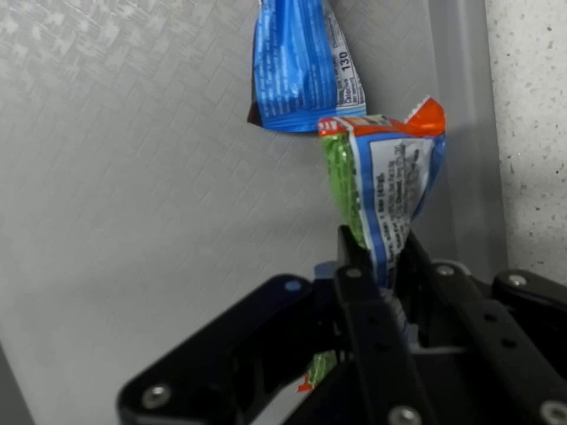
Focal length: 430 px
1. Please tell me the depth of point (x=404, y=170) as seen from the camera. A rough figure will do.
137 millimetres
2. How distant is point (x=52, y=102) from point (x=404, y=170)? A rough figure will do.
180 millimetres
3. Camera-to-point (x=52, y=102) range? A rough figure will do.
219 millimetres
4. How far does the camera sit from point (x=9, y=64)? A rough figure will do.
216 millimetres
